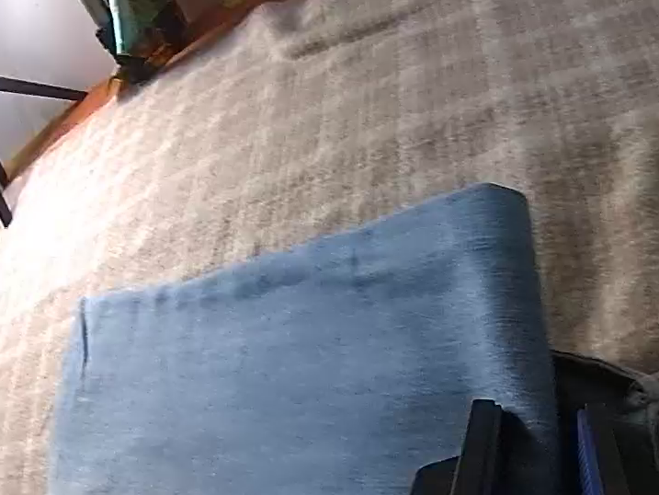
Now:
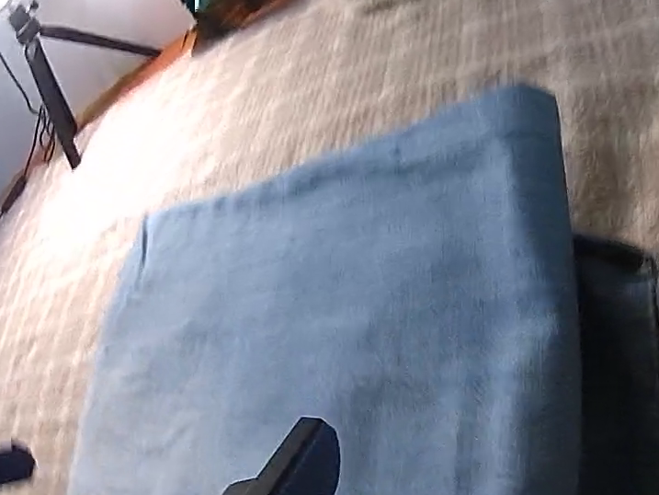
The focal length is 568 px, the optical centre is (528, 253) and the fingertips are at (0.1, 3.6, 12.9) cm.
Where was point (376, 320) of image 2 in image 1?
[347, 453]
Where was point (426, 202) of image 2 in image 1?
[391, 323]
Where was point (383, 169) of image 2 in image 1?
[339, 279]
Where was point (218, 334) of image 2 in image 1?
[176, 451]
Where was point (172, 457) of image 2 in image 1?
out of view
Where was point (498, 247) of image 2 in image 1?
[477, 379]
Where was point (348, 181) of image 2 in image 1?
[300, 288]
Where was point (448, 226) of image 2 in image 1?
[421, 353]
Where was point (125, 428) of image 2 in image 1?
out of view
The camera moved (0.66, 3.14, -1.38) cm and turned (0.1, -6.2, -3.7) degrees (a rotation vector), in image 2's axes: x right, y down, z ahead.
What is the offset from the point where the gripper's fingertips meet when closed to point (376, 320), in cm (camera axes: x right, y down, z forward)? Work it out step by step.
In image 1: (347, 453)
Lens distortion: too large to triangulate
Estimated depth ~ 15.7 cm
Right of the camera = (x - centre x) * depth / focal length = (376 - 528) * 15.7 / 568 = -4.2 cm
Down from the camera = (y - centre y) * depth / focal length = (320 - 253) * 15.7 / 568 = 1.9 cm
Offset = (right, down, depth) - fingertips = (-4.2, 1.9, 15.7) - (0.1, 3.6, 12.9) = (-4.3, -1.7, 2.8) cm
Between the fingers? no
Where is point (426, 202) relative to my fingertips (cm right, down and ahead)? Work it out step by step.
In image 1: (391, 323)
Lens distortion: small
Corrected for the turn = (391, 323) rotated by (-0.1, 6.2, 3.7) degrees = (450, 316)
Disparity in y = 316 - 202 = 114 px
Pixels from centre = 316 - 253 = 63 px
Depth = (focal length * move down - pixels from centre * move ahead) / disparity = (568 * 3.14 - 63 * (-1.38)) / 114 = (1783.52 - (-86.94)) / 114 = 1870.46 / 114 = 16.4 cm
Right of the camera = (x - centre x) * depth / focal length = (426 - 528) * 16.4 / 568 = -2.9 cm
Down from the camera = (y - centre y) * depth / focal length = (202 - 253) * 16.4 / 568 = -1.5 cm
Offset = (right, down, depth) - fingertips = (-2.9, -1.5, 16.4) - (0.1, 3.6, 12.9) = (-3.0, -5.1, 3.5) cm
Between the fingers? no
